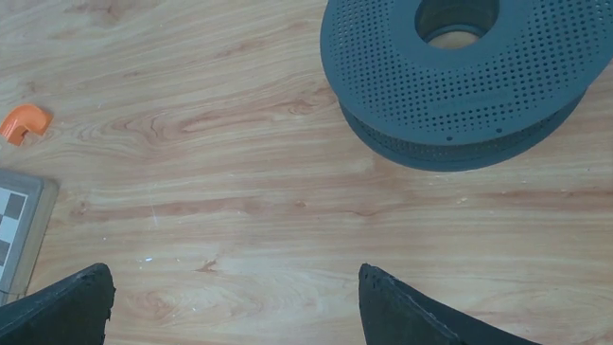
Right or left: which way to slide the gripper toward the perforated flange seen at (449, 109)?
Right.

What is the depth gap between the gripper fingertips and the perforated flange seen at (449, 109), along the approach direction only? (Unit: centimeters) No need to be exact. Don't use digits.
Sixteen centimetres.

